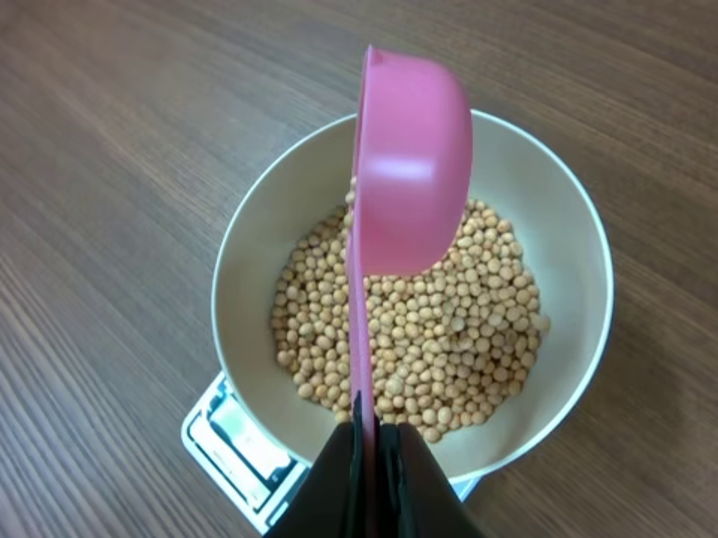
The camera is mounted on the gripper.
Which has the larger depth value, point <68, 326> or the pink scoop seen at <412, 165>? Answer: Point <68, 326>.
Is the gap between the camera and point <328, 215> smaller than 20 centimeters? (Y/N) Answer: N
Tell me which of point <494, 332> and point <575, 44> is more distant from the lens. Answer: Farther: point <575, 44>
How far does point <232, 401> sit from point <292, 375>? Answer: 6.8 centimeters or so.
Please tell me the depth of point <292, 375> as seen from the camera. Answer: About 24.3 centimeters from the camera.
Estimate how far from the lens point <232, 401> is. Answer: Estimated at 29.0 centimeters.
